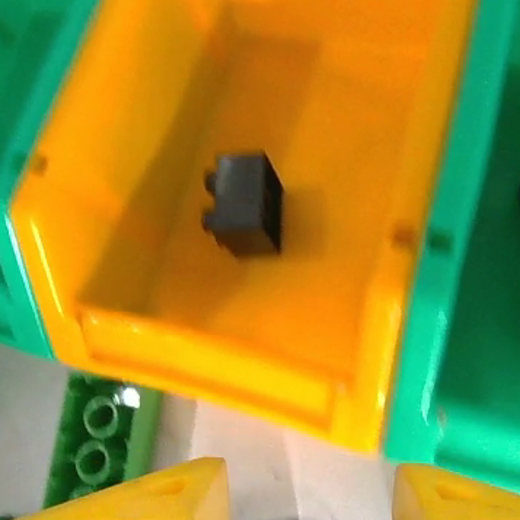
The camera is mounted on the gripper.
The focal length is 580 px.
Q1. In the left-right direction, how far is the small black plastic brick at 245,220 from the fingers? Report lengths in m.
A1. left by 0.025m

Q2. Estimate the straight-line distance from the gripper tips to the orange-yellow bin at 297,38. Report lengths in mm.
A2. roughly 217mm

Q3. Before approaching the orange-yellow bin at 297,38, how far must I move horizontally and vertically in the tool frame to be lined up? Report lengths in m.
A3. left by 0.008m, up by 0.059m

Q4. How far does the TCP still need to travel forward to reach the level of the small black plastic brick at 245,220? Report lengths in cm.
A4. roughly 12.5cm

